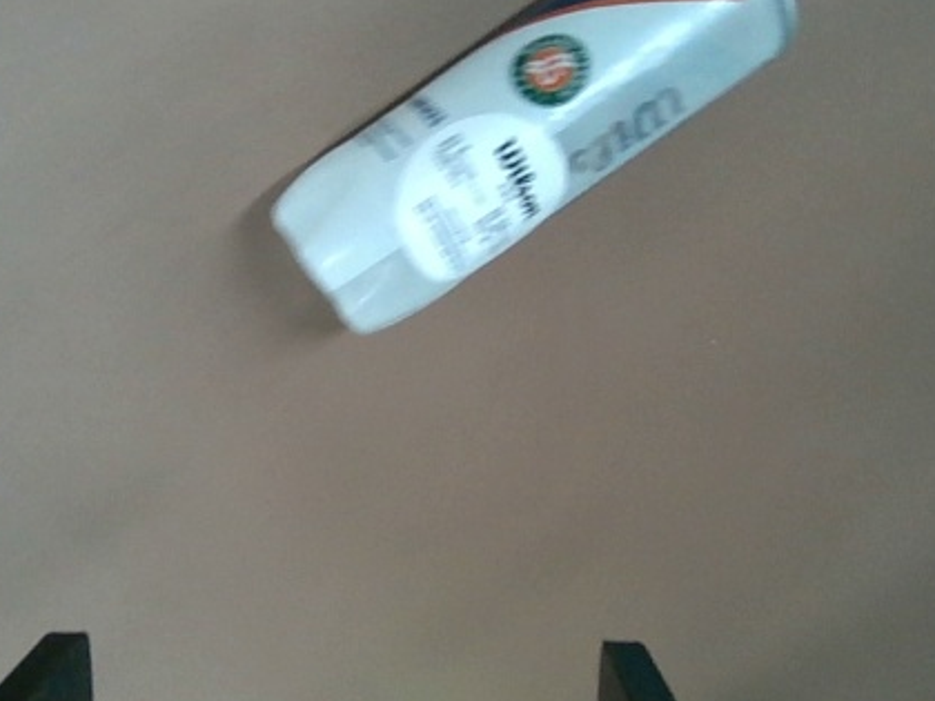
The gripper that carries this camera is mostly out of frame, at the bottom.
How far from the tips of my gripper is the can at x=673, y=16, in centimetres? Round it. 27
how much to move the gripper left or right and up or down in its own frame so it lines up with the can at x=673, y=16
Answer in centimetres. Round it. 11 right, then 18 up
